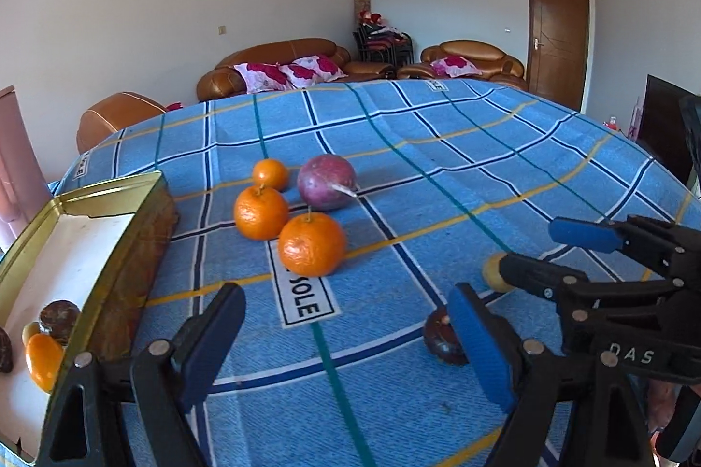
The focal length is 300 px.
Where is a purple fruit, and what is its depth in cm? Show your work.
Location: (327, 182)
Endpoints: (297, 188), (356, 177)
Apparent size = sqrt((356 - 297)**2 + (188 - 177)**2) = 60 px
Physical size ~ 5.1 cm
Distance from the camera = focal length * physical size / apparent size = 300 * 5.1 / 60 = 25.5 cm
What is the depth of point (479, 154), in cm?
34.6
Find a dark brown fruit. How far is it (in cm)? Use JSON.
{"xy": [439, 336], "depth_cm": 13.6}
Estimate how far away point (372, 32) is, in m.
3.49
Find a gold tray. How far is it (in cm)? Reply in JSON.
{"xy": [112, 258], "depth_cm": 14.9}
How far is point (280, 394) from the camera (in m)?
0.13
